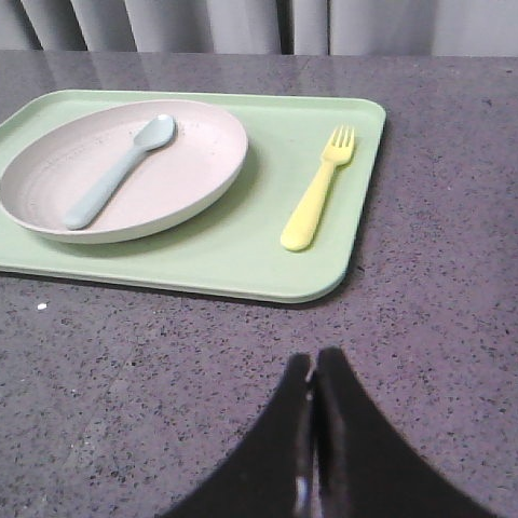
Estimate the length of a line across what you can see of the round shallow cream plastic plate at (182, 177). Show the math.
True span: about 19.2 cm
Edge pixels: (2, 208), (246, 138)
Apparent span = sqrt((246 - 2)^2 + (208 - 138)^2) = 254 px
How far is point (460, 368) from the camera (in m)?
0.291
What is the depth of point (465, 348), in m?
0.301
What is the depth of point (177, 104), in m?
0.511
